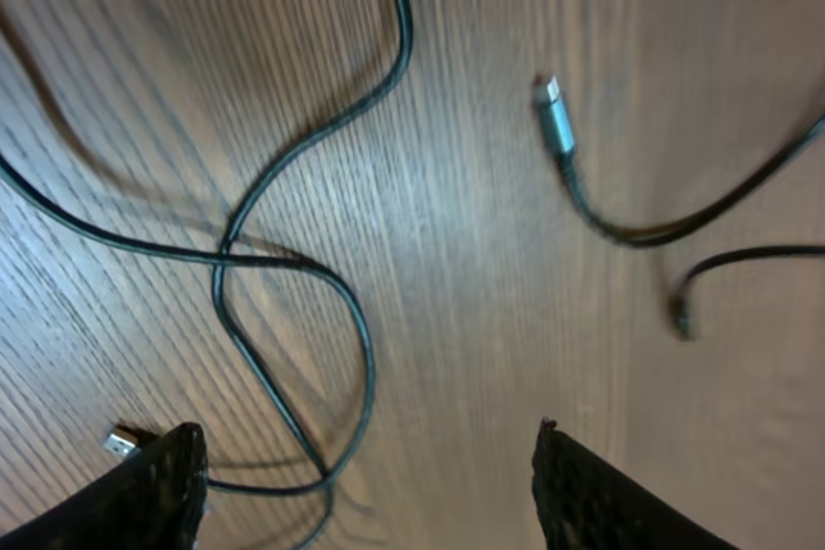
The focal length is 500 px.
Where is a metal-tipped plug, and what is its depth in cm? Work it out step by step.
Position in the image: (547, 97)
Edges: (542, 76), (563, 154)
Span in pixels = sqrt((563 - 542)^2 + (154 - 76)^2) = 81 px
Real span ≈ 3.2 cm
Depth = focal length * real span / span in pixels = 500 * 3.2 / 81 = 19.8 cm
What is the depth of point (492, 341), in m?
0.25
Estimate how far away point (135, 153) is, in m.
0.18
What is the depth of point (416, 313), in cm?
23.7
